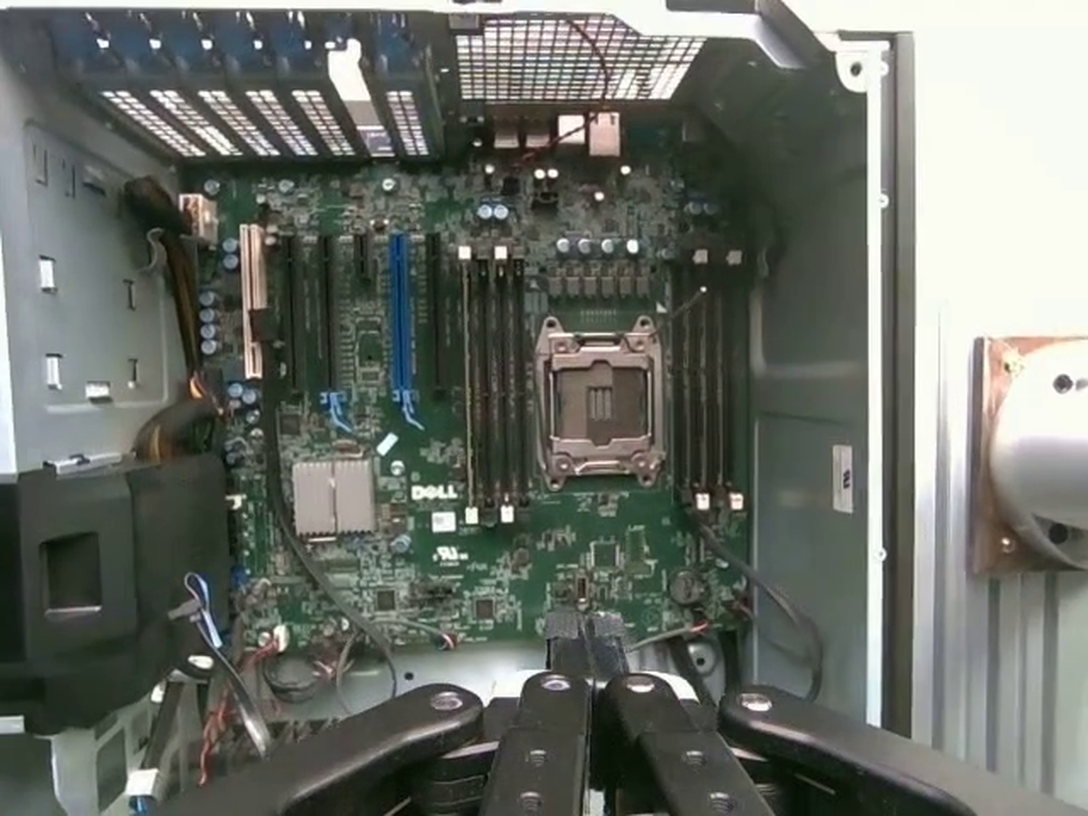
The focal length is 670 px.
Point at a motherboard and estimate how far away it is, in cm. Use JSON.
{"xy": [512, 366], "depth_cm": 39.2}
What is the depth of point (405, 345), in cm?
38.1
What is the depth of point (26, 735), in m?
0.26
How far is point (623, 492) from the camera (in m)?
0.40
